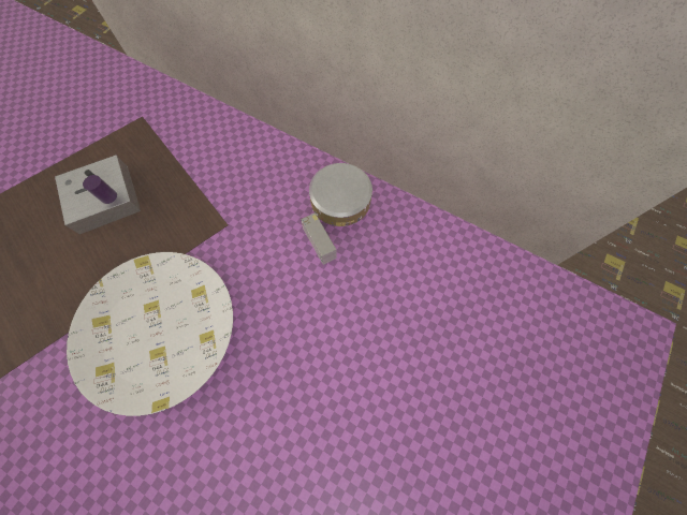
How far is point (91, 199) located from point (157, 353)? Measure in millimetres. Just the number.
229

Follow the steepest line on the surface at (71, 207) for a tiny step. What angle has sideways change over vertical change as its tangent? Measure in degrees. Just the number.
90

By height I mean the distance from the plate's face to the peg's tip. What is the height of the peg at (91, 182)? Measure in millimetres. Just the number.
34

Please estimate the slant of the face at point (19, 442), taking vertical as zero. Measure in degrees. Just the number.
90

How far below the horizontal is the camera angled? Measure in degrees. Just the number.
68

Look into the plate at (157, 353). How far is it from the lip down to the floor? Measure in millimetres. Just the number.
11

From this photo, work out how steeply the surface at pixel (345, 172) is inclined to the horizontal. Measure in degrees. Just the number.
0

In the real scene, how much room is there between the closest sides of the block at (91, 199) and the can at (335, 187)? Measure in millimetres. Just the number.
238

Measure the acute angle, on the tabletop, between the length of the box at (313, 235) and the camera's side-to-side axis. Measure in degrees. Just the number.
62

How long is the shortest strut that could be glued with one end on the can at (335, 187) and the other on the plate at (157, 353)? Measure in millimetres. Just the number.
150

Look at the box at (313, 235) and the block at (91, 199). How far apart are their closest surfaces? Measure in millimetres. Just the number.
231

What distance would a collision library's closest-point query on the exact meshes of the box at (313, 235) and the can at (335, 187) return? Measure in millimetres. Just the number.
6

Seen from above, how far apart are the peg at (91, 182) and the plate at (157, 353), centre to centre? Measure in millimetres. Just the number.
191

